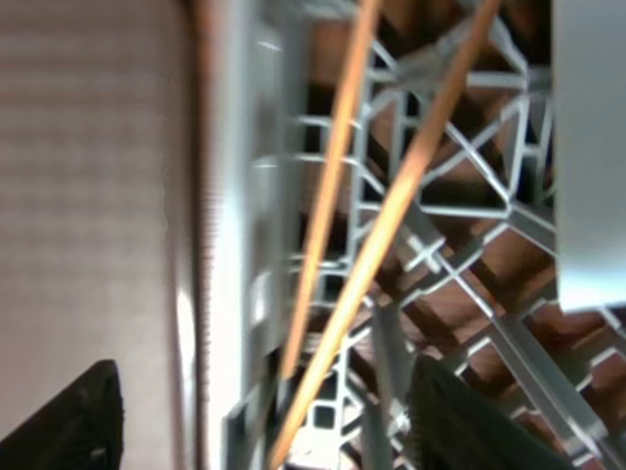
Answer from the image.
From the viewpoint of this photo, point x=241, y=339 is 15 cm away.
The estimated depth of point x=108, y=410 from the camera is 9 cm.
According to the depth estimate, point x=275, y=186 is 18 cm from the camera.
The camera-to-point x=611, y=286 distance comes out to 13 cm.
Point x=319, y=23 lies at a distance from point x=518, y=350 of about 16 cm.
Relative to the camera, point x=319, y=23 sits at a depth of 22 cm.
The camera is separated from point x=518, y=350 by 21 cm.
